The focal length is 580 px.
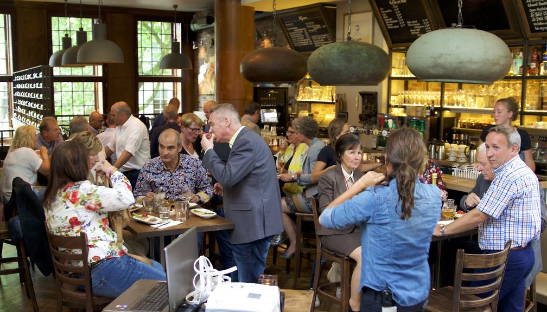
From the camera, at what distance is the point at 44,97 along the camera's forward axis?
8.95 metres

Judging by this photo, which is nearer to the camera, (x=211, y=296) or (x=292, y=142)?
(x=211, y=296)

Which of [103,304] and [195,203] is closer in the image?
[103,304]

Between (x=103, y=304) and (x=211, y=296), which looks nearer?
(x=211, y=296)

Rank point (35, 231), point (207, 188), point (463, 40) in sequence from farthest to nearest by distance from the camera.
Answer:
point (207, 188), point (35, 231), point (463, 40)

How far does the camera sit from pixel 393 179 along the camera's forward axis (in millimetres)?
2619

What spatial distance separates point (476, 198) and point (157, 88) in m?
11.2

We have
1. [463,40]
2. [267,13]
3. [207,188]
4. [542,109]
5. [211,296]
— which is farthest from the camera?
[267,13]

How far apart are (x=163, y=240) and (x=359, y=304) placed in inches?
58.1

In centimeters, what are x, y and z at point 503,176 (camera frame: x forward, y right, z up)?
(330, 132, -12)

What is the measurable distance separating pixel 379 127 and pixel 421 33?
5.14 ft

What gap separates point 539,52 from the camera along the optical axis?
708 centimetres

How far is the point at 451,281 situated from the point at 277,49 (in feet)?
7.93

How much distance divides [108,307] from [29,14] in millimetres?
11401

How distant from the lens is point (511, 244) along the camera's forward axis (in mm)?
3346

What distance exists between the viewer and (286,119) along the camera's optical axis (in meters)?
10.8

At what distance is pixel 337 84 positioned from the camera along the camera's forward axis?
4304 mm

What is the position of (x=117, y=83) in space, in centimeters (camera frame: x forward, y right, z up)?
(1328, -360, 167)

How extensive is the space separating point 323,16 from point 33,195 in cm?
686

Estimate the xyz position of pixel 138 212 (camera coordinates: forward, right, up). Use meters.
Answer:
(4.43, -1.04, -0.43)

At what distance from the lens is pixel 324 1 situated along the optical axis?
9723 millimetres

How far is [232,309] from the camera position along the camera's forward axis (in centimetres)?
212

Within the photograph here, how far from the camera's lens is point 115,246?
3.42m
